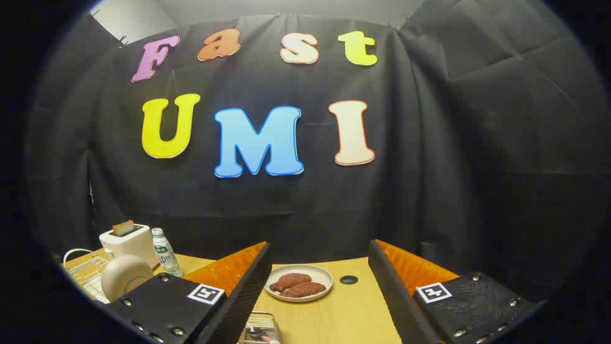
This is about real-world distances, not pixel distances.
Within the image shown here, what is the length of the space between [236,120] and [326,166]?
1.312ft

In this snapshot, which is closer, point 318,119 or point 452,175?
point 452,175

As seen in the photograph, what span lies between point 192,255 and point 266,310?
501 millimetres

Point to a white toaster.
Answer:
(126, 241)

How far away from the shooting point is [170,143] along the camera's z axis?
0.69m

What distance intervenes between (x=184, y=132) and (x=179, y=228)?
445mm

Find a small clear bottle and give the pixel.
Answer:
(165, 251)

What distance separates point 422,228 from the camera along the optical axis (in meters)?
0.69

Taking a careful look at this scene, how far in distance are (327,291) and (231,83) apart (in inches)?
34.85

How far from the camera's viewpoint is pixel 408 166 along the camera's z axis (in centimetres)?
73.4

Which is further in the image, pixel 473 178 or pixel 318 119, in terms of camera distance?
pixel 318 119

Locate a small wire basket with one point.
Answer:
(261,334)

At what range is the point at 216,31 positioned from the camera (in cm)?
69.1

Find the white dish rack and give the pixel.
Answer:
(84, 274)

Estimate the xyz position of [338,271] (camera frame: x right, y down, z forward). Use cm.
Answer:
(9.6, 36.7, 57.1)

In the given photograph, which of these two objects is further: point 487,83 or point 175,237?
point 175,237

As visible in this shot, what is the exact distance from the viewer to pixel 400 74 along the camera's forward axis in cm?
73.7

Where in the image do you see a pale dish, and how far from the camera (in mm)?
(298,283), 493 mm

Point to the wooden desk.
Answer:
(343, 330)

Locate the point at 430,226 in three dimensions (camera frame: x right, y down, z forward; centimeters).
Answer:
(47.7, 24.9, 65.1)

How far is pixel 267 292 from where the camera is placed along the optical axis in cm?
46.4

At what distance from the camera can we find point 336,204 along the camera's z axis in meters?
0.76

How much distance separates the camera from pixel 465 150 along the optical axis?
536 millimetres
